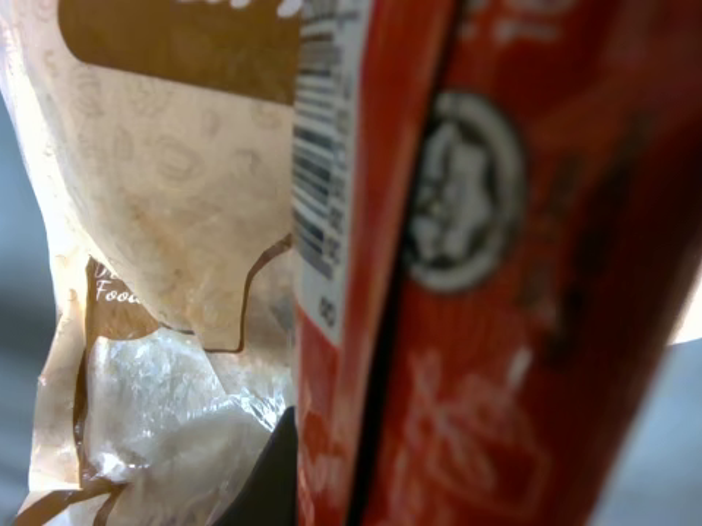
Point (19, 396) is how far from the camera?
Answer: 15.6cm
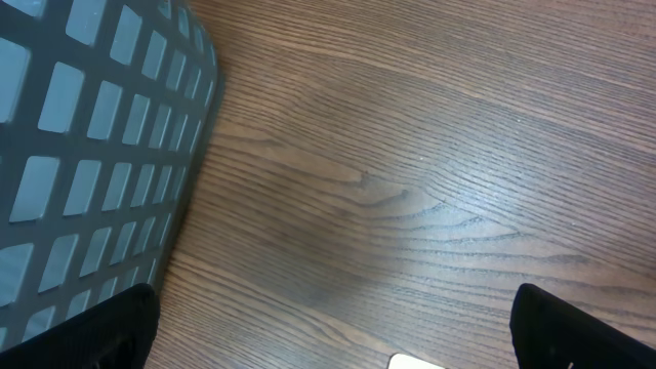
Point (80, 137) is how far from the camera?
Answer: 13.9cm
